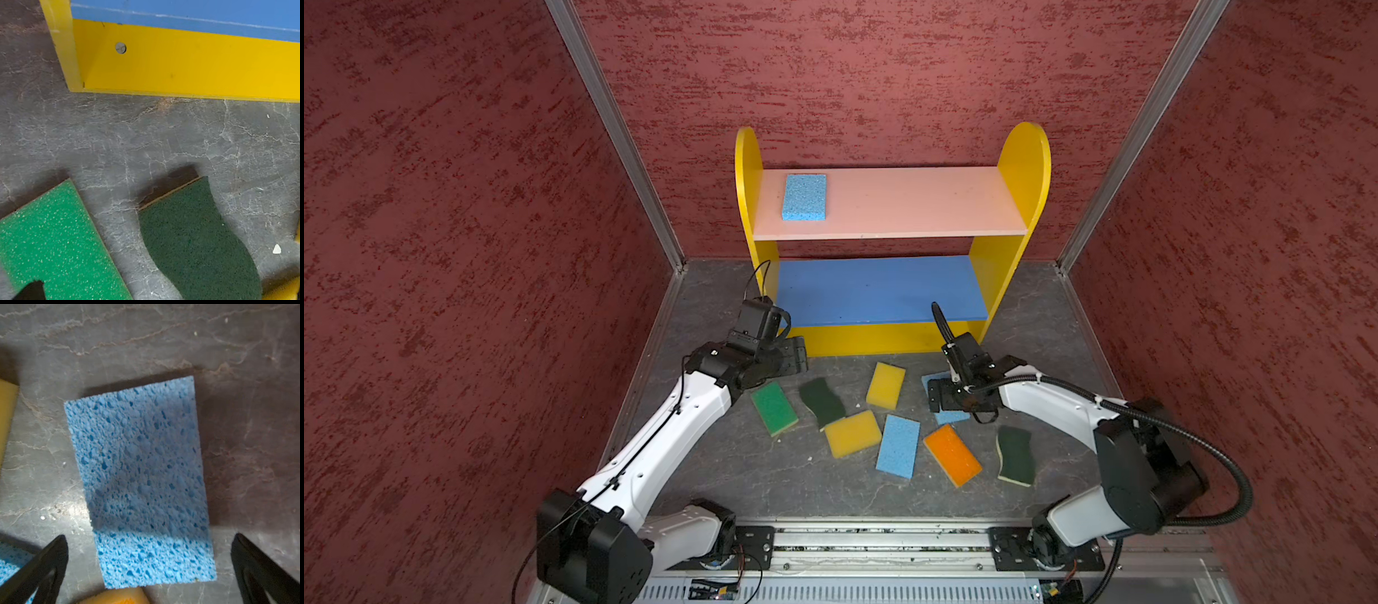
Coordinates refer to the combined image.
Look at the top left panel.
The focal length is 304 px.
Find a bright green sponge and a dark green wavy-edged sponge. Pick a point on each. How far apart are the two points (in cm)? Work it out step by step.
Bright green sponge: pixel (65, 271), depth ≈ 22.7 cm
Dark green wavy-edged sponge: pixel (197, 257), depth ≈ 24.6 cm
Difference across the image ≈ 10.0 cm
Depth difference = 24.6 - 22.7 = 1.9 cm
Straight-line distance = sqrt(difference across the image^2 + depth difference^2) = sqrt(10.0^2 + 1.9^2) = 10.2 cm
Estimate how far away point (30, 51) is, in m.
0.26
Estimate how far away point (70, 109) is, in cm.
26.4
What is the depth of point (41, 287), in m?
0.09
